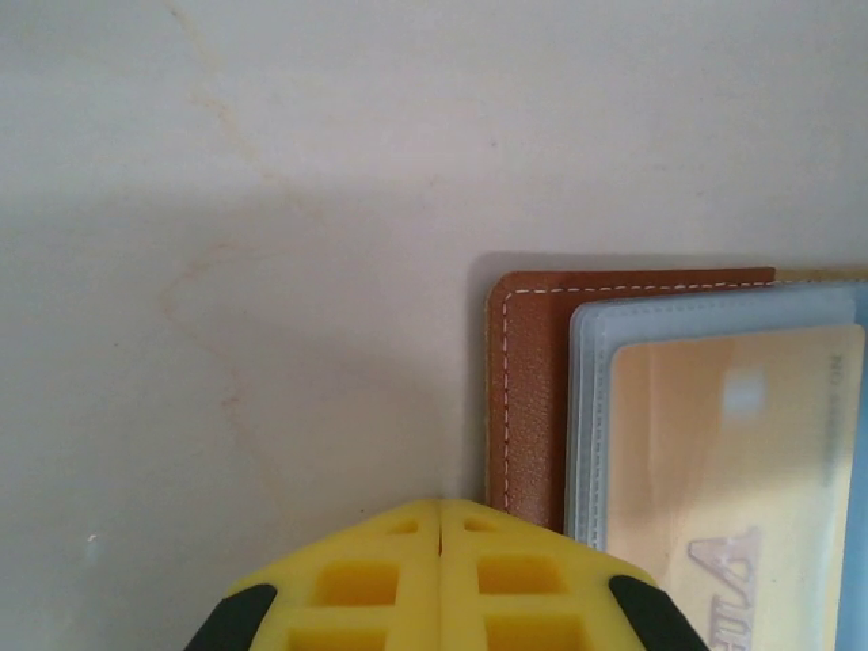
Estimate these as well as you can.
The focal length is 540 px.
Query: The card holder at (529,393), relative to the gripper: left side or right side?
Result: right
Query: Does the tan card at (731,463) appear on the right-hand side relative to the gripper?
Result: yep
